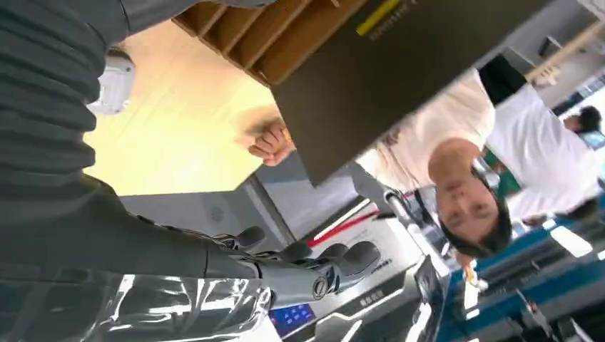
The picture puts the sensor at (115,81) at a depth of 0.339 m.
The distance between the lens and the spot at pixel (345,66) is 0.363 m.
In the comparison between the spot at pixel (297,111) and the spot at pixel (449,105), the closer to the camera is the spot at pixel (297,111).
In this image, the depth of the spot at pixel (401,147) is roughly 0.953 m.
The depth of the spot at pixel (207,21) is 0.250 m.
The distance from the camera to the spot at pixel (165,37) comes out to 0.355 m.
